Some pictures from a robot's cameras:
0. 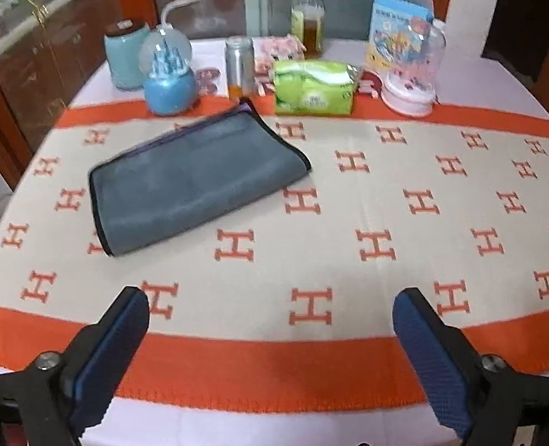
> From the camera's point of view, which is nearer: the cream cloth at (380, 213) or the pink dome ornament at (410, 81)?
The cream cloth.
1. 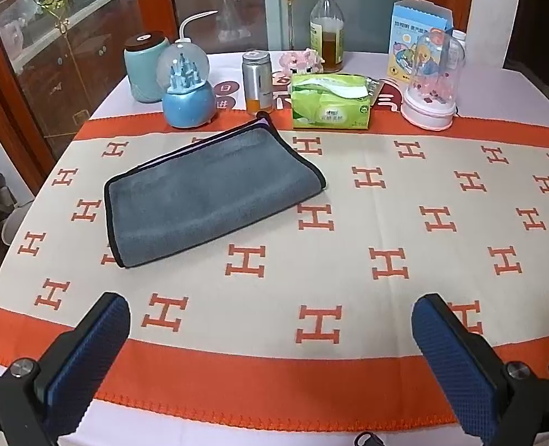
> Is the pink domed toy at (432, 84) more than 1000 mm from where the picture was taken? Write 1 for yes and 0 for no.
0
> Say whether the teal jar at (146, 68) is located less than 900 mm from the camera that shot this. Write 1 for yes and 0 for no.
1
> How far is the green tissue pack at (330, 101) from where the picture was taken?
525 mm.
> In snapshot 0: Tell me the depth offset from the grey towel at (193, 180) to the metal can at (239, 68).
90 mm.
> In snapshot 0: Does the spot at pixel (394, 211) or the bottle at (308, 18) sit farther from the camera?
The bottle at (308, 18).
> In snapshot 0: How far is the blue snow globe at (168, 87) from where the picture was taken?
525 mm.
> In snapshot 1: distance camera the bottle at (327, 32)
631 mm.
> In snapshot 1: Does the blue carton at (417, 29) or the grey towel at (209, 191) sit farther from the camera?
The blue carton.
